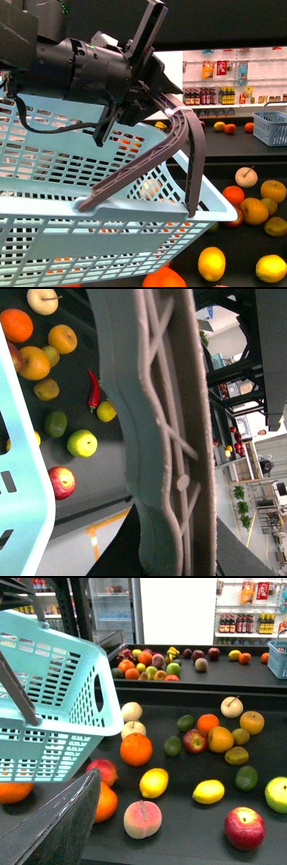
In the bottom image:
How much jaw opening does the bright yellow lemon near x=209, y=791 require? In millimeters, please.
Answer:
83mm
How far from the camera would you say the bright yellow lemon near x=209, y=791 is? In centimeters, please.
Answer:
60.7cm
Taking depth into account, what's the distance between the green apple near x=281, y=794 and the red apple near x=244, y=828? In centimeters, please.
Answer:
15.1cm
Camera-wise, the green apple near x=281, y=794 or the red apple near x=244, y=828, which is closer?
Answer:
the red apple
